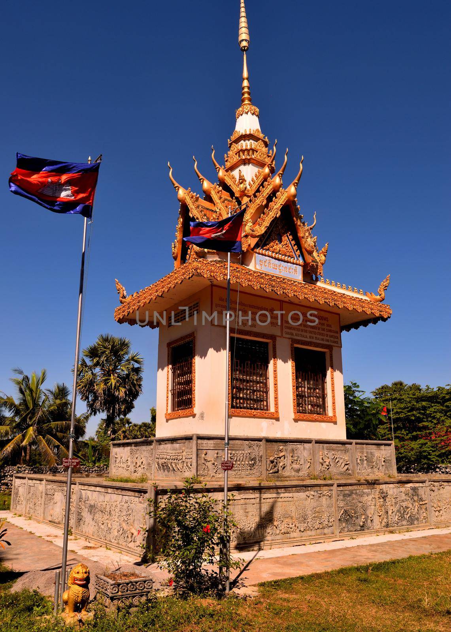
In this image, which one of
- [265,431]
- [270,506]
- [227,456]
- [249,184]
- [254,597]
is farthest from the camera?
[249,184]

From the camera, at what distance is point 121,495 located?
11375mm

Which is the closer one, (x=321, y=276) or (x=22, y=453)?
(x=321, y=276)

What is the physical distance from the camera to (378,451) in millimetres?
15703

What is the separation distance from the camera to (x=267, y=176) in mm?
17344

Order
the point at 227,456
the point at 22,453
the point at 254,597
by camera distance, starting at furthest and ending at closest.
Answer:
1. the point at 22,453
2. the point at 227,456
3. the point at 254,597

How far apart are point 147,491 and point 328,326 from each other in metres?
9.18

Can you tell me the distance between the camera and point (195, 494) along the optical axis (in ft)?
33.8

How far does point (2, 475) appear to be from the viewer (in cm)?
3059

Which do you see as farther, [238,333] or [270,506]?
[238,333]

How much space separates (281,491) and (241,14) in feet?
62.0

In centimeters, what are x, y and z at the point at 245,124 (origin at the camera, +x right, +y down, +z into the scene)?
(79, -748, 1916)

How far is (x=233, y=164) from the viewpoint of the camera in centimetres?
1847

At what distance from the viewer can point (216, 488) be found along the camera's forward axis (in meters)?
11.0

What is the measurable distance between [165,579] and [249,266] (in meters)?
9.82

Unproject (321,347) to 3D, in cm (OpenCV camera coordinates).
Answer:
(325, 107, 1669)

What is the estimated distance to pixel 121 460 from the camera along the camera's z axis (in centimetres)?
1508

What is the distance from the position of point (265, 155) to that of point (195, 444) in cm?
1143

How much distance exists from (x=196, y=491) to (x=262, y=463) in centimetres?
290

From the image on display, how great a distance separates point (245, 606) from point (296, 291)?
939 cm

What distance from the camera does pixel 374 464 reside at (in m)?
15.5

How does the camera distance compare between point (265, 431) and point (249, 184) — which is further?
point (249, 184)

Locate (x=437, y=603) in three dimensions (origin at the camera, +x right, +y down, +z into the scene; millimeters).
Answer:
(3224, 4373, 7461)
